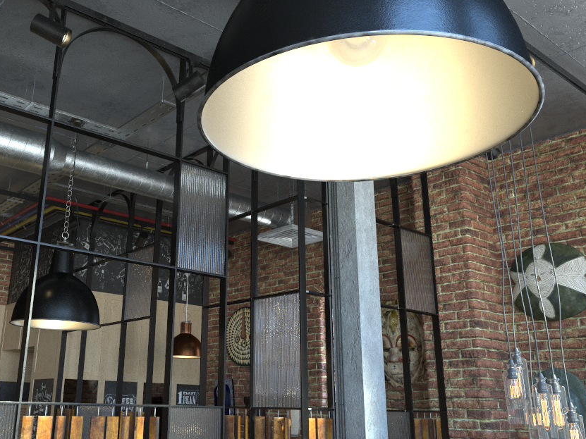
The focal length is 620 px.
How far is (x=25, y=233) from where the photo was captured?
7050 millimetres

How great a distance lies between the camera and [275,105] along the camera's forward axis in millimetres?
1229

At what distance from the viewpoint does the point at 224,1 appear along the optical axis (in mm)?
3016

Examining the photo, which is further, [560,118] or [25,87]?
[560,118]

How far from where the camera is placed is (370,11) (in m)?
0.78

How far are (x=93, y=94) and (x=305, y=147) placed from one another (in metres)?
2.99

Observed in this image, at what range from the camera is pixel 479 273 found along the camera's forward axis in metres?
4.62

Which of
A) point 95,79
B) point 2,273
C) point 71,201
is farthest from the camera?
point 2,273

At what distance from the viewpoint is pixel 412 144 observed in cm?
124

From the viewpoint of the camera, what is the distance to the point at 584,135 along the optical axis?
456 centimetres

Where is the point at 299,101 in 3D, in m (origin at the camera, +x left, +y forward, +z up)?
(-0.01, 1.25, 0.24)

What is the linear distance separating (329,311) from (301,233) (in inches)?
19.9

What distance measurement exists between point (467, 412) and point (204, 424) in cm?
209

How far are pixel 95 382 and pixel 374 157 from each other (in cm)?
551

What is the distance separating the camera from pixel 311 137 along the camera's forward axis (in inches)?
49.8

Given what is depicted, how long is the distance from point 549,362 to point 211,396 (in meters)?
3.68

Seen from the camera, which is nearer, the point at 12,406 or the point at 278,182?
the point at 12,406

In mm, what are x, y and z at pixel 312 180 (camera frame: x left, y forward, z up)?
(-37, 1255, 79)

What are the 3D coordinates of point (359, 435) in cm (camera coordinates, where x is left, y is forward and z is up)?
(-36, 353, -119)

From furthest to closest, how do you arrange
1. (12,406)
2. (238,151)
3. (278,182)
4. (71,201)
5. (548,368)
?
(71,201) > (278,182) > (548,368) > (12,406) > (238,151)

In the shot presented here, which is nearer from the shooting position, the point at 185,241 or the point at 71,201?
the point at 185,241

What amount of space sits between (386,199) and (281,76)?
454 cm

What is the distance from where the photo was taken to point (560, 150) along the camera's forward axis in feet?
15.3
